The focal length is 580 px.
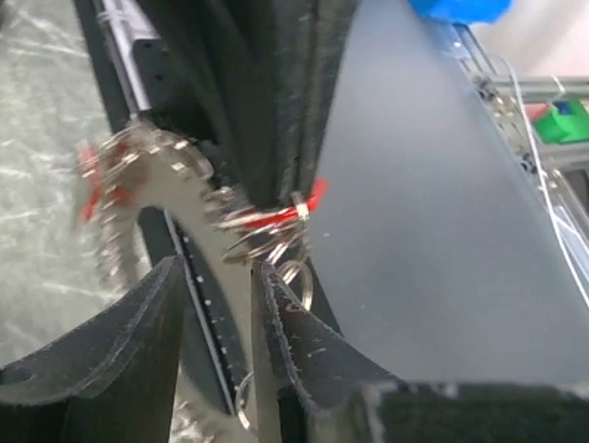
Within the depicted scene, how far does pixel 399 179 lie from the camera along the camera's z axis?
0.660 metres

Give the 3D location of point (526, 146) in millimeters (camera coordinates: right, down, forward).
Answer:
(308, -101, 802)

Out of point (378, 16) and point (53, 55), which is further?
point (378, 16)

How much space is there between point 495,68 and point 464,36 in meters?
0.068

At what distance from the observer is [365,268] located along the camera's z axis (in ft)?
1.882

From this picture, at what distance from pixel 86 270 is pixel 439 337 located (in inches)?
13.43

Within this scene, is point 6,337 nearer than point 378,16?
Yes

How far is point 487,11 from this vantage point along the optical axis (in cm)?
87.2

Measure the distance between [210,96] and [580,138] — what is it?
88.6cm

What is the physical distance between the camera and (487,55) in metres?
0.894

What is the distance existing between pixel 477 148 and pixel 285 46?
0.689m

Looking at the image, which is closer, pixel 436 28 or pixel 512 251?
pixel 512 251

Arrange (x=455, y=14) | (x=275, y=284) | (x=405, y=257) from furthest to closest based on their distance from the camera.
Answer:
(x=455, y=14) > (x=405, y=257) > (x=275, y=284)

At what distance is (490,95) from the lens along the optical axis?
2.728 ft

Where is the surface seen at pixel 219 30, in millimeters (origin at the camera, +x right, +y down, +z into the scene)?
(-17, -44, 131)

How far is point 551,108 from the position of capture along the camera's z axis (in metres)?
0.882

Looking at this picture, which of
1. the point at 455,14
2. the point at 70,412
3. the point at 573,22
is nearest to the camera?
the point at 70,412

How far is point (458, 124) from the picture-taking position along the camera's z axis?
767 mm

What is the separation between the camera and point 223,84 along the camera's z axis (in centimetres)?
13.6

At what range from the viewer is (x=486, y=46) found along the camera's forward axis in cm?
92.2

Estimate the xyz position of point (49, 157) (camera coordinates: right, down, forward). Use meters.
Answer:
(-0.206, -0.054, 0.466)

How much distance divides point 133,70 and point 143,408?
0.496 m

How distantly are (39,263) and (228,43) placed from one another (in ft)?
1.151
